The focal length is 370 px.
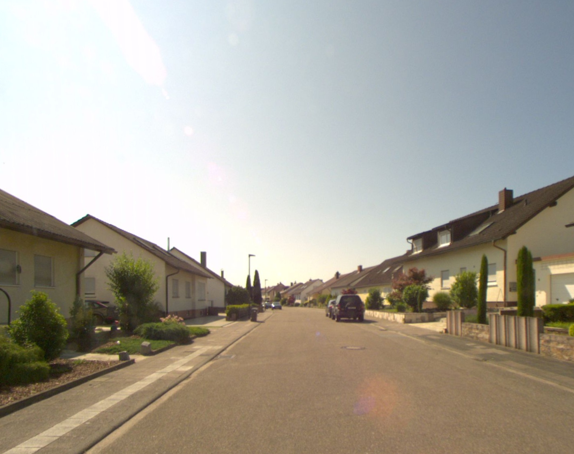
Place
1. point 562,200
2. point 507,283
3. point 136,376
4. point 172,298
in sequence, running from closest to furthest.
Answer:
1. point 136,376
2. point 507,283
3. point 562,200
4. point 172,298

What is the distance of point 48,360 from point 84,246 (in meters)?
8.06

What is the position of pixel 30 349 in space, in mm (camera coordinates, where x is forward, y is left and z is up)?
(7087, 5055, -2420)

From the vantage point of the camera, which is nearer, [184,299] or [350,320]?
[350,320]

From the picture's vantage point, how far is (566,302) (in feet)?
59.0

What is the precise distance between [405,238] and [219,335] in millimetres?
22254

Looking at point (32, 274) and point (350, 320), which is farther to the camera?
point (350, 320)

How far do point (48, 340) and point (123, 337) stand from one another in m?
6.26

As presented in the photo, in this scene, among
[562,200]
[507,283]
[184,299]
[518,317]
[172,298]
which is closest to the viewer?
[518,317]

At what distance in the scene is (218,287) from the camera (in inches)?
1850

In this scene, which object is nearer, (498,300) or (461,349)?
(461,349)

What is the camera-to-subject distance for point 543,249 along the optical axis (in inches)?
850

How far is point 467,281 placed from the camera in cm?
2109

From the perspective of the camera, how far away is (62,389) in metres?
6.15

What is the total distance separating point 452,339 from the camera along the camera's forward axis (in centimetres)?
1236

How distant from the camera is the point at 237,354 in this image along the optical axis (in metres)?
10.8

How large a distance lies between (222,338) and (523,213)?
1895cm

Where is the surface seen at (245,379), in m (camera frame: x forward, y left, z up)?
(7.25, 0.86, -3.18)

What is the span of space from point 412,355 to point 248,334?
31.3ft

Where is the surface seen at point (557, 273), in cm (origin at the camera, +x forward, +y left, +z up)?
(1871, -1415, -245)

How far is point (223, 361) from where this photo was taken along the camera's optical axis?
32.3 feet

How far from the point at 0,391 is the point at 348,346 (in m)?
8.63

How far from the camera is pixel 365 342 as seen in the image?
12.4m
